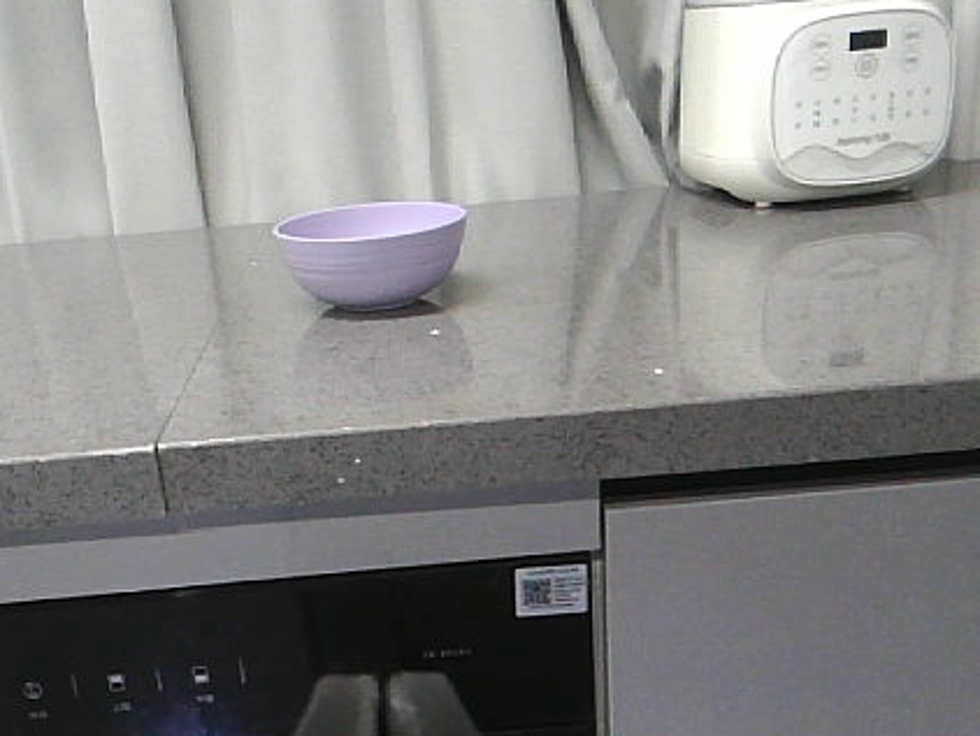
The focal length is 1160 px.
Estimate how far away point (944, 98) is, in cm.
94.0
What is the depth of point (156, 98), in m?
1.12
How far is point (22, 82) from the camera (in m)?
1.12
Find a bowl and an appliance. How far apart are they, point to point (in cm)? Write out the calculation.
Bowl: at (368, 254), depth ≈ 74.2 cm
Appliance: at (816, 73), depth ≈ 92.1 cm
Gap in the image plane ≈ 39.2 cm
Depth gap = 92.1 - 74.2 = 17.9 cm
Distance = sqrt(gap in the image plane^2 + depth gap^2) = sqrt(39.2^2 + 17.9^2) = 43.1 cm
